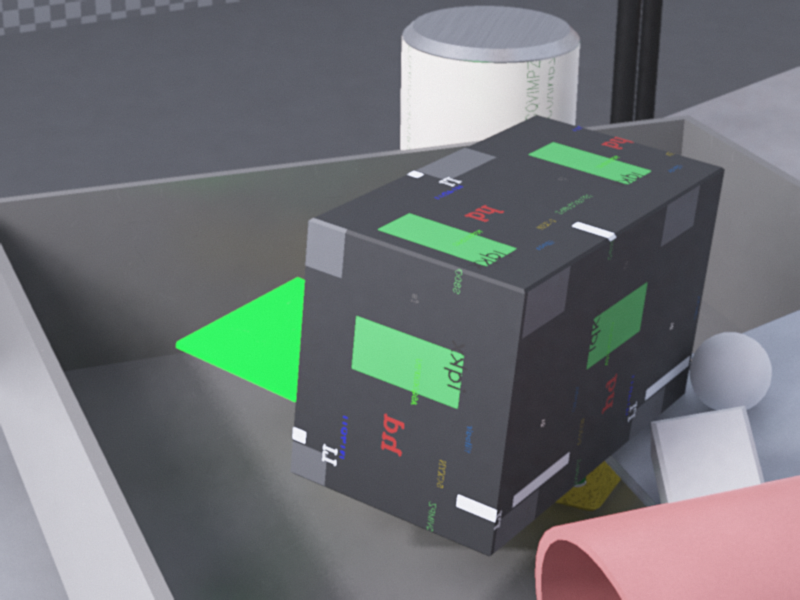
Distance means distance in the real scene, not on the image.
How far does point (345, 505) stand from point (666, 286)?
0.458 feet

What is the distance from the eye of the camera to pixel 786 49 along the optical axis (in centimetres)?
324.8

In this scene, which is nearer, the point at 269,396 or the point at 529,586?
the point at 529,586

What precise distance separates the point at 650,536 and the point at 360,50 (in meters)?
2.867

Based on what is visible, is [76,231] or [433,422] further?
[76,231]

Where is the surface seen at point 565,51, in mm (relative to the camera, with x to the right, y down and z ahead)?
(67, -101, 711)

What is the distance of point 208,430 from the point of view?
2.066 ft

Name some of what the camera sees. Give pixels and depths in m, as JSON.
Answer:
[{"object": "box", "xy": [499, 324], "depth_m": 0.437}]

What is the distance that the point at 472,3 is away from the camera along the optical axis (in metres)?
3.521

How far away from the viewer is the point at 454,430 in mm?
455

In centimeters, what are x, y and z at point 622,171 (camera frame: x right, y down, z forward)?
(6.6, -3.8, 51.4)

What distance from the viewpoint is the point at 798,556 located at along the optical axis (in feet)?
1.262

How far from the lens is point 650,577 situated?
14.81 inches

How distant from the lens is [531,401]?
45.3cm

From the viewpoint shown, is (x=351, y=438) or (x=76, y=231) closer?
(x=351, y=438)

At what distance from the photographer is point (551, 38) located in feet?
2.342

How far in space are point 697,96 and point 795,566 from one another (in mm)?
2662

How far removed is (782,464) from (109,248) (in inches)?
10.64
